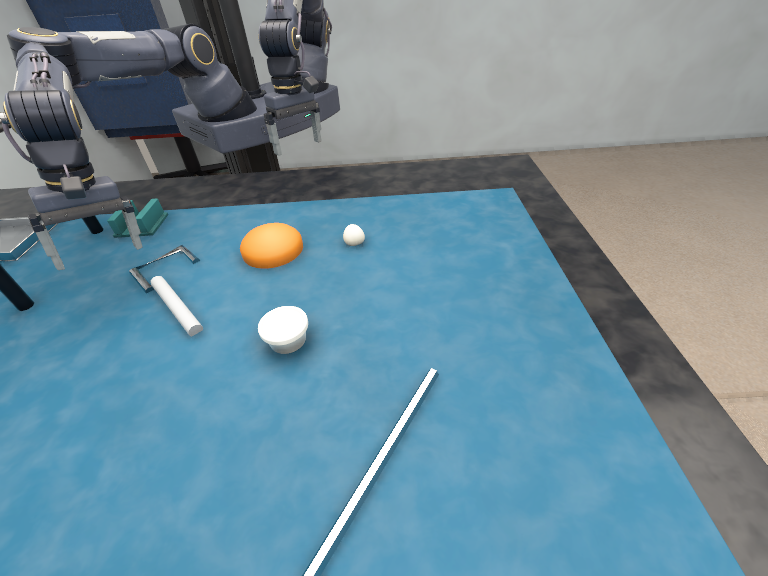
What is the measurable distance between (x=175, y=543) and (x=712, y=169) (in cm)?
337.4

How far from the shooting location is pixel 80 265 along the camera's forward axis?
0.800 meters

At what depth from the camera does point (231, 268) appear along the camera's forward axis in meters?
0.764

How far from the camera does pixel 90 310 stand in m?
0.693

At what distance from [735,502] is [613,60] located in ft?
9.654

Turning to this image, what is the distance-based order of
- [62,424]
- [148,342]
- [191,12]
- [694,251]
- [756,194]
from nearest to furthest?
1. [62,424]
2. [148,342]
3. [191,12]
4. [694,251]
5. [756,194]

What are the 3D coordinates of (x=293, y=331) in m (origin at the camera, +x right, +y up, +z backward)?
(-0.134, -0.064, -0.577)

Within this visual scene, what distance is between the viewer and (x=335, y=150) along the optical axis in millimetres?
2867

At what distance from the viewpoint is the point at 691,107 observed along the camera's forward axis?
2743mm

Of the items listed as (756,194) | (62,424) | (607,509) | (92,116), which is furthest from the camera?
(756,194)

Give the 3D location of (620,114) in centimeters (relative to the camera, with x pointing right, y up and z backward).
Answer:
(167.6, 123.0, -276.0)

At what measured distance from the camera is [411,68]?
252.7cm

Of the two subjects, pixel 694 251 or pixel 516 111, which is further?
pixel 516 111

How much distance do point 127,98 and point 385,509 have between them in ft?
8.248

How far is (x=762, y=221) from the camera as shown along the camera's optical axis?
6.862ft

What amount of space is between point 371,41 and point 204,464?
8.603 feet

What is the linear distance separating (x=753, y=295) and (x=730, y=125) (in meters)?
1.911

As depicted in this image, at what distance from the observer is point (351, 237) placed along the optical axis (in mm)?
782

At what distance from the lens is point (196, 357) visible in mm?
598

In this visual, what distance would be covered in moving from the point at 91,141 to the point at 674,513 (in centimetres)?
281.7

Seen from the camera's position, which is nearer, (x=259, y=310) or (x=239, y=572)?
(x=239, y=572)

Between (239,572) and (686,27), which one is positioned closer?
(239,572)

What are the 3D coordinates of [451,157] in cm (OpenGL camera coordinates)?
(50.8, 98.1, -292.8)
